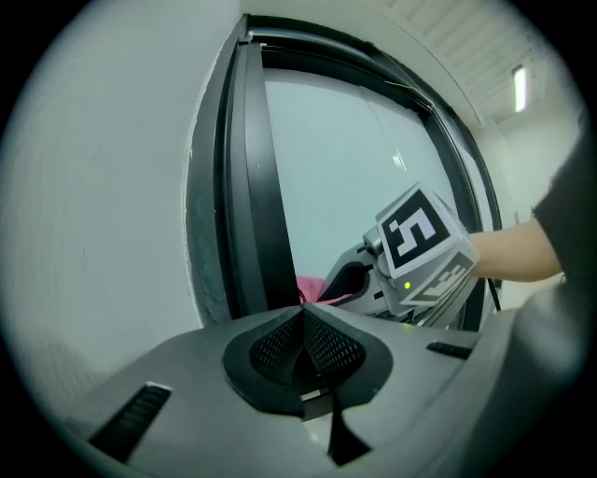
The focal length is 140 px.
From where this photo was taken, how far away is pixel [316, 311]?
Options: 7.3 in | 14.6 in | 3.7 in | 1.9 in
3.7 in
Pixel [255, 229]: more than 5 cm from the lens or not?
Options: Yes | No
Yes
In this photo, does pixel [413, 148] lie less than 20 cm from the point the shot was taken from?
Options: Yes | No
No
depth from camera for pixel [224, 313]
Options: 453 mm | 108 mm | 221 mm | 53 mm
108 mm
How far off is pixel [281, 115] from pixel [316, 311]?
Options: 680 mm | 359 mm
359 mm
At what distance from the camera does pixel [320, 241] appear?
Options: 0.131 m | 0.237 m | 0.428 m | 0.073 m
0.237 m
